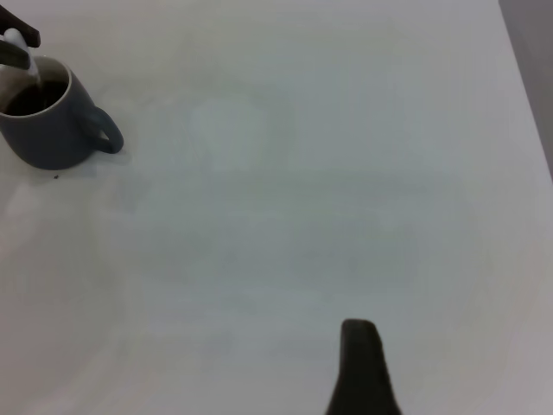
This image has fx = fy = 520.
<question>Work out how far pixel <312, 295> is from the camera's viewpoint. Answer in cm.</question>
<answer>49.6</answer>
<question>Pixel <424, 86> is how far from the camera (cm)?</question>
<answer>62.3</answer>
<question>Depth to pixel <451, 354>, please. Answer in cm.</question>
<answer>46.8</answer>
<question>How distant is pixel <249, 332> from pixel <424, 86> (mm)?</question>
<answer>357</answer>
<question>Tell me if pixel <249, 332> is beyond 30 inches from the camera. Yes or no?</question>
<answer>no</answer>
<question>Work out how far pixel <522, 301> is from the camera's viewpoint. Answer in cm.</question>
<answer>49.2</answer>
